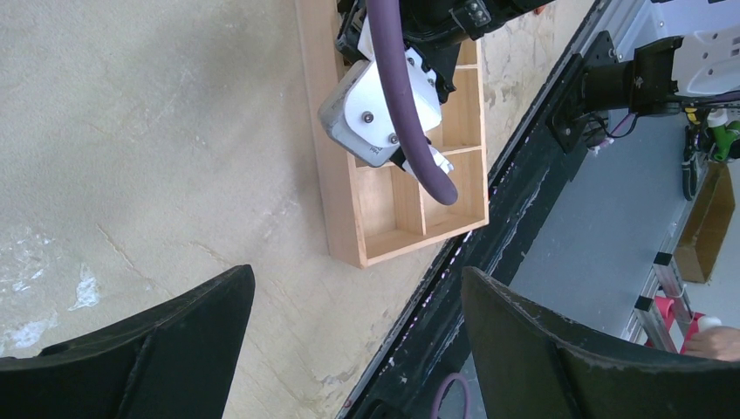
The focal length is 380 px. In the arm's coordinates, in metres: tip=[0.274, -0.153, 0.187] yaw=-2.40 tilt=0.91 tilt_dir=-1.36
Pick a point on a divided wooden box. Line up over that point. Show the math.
Divided wooden box: pixel (387, 220)
Where the gripper would land: (240, 224)
Offset right in the image ≈ 0.145 m
Offset up in the image ≈ -0.006 m
Image right, in the arm's axes = (cos(yaw), sin(yaw)) = (cos(-2.40), sin(-2.40)) = (-0.737, -0.675)
Image up, in the arm's axes = (-sin(yaw), cos(yaw)) = (0.675, -0.737)
Move = offset right · image right + offset up · image up = 0.145 · (-0.737, -0.675) + (-0.006) · (0.675, -0.737) = (-0.111, -0.093) m
New position = tip + move = (0.274, -0.153) + (-0.111, -0.093) = (0.163, -0.246) m
Distance to move = √((-0.111)² + (-0.093)²) = 0.145 m
Already lined up (within 0.02 m)? 0.145 ≥ 0.02, so no
